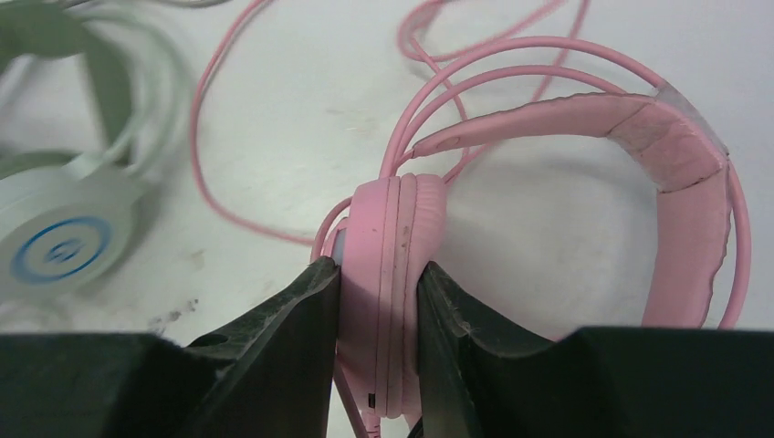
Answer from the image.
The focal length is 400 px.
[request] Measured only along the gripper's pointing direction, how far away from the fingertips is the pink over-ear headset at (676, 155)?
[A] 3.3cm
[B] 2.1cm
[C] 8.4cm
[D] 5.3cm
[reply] [A]
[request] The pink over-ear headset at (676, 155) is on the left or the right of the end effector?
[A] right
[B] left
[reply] [A]
